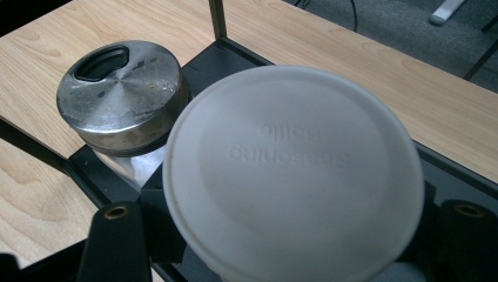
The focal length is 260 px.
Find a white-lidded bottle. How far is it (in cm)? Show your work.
Position in the image: (294, 176)
Edge pixels: (163, 173), (422, 173)
Size in pixels = 422 - 163 = 259 px
True size ~ 7.1 cm
Depth = focal length * true size / size in pixels = 260 * 7.1 / 259 = 7.1 cm
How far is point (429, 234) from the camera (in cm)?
6.9
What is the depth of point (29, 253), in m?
0.186
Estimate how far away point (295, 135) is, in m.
0.076
